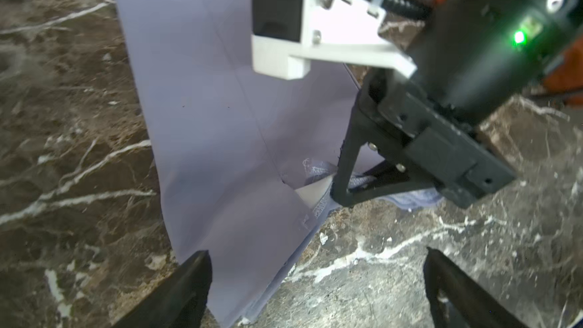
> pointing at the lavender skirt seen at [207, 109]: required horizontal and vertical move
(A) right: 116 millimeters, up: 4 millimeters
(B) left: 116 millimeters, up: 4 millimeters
B
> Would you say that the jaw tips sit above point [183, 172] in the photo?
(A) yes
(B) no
B
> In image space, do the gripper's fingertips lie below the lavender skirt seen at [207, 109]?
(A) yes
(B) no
A
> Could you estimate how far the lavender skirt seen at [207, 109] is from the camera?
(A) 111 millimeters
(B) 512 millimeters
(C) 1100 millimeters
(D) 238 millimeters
D
